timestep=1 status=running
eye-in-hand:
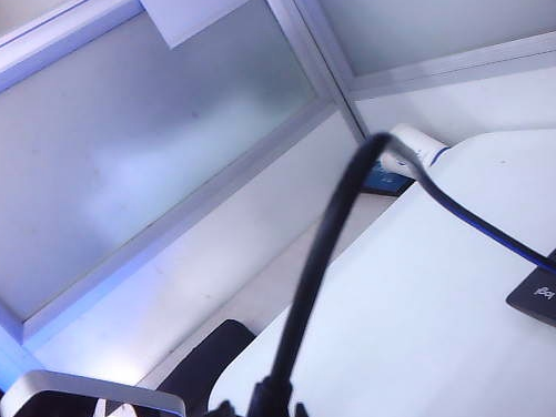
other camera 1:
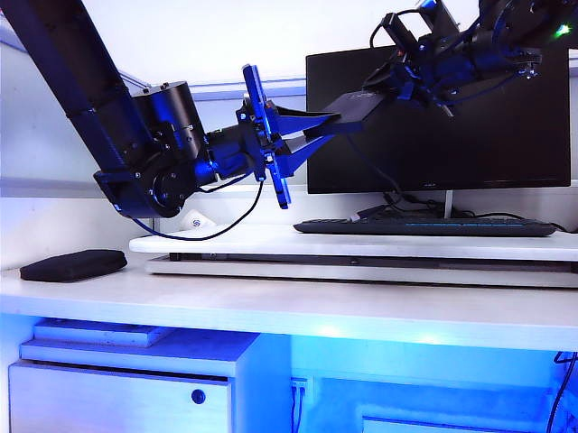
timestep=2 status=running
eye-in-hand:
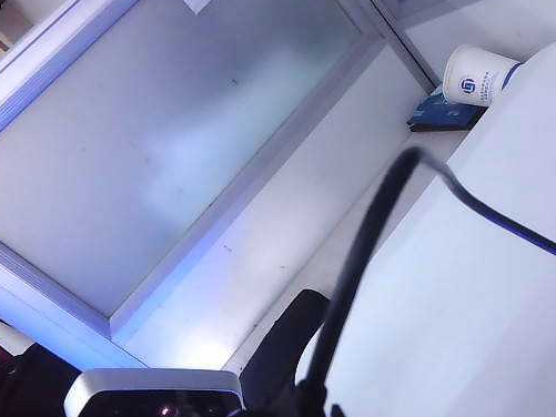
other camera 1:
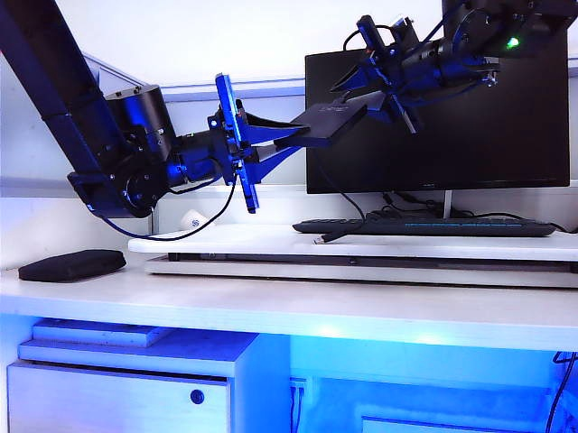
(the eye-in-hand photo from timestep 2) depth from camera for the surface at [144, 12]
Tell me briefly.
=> Estimated at 63.0 cm.
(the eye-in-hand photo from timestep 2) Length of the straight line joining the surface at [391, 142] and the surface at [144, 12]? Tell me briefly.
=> Around 38.0 cm, point to point.
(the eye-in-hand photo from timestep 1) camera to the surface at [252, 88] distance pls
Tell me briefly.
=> Close to 77.8 cm.
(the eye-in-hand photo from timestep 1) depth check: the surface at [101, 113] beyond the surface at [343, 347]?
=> Yes.
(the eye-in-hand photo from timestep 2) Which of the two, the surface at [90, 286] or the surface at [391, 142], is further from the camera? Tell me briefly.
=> That's the surface at [391, 142].
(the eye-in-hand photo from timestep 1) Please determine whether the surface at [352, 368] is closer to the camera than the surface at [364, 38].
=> Yes.
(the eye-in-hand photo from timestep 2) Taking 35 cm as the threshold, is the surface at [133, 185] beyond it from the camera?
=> Yes.
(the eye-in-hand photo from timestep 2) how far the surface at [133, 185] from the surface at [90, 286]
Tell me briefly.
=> Roughly 13.7 cm in a straight line.
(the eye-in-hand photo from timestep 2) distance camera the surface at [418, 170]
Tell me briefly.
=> It's roughly 67.9 cm from the lens.
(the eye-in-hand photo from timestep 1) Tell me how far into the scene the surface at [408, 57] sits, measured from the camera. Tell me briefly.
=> 69.1 cm, roughly.
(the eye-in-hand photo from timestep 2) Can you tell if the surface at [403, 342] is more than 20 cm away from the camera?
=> Yes.
